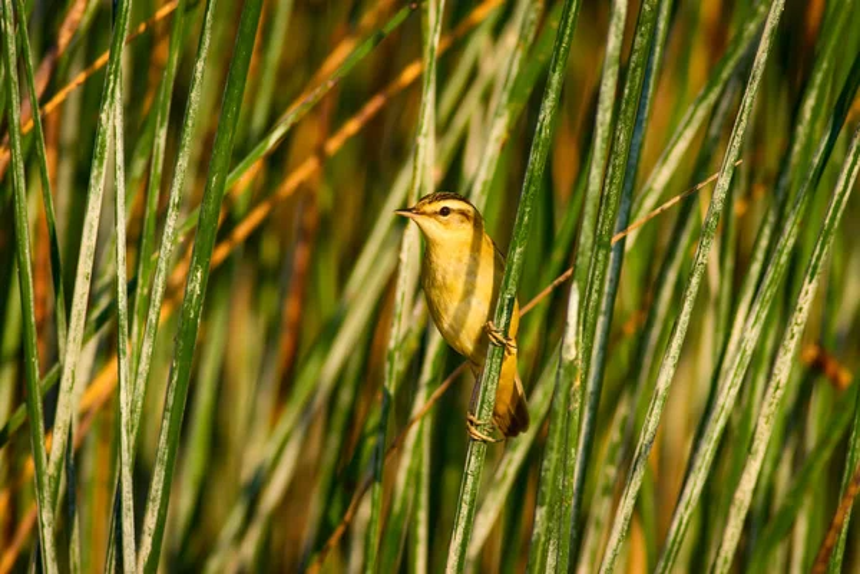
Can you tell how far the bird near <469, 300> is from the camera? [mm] 580
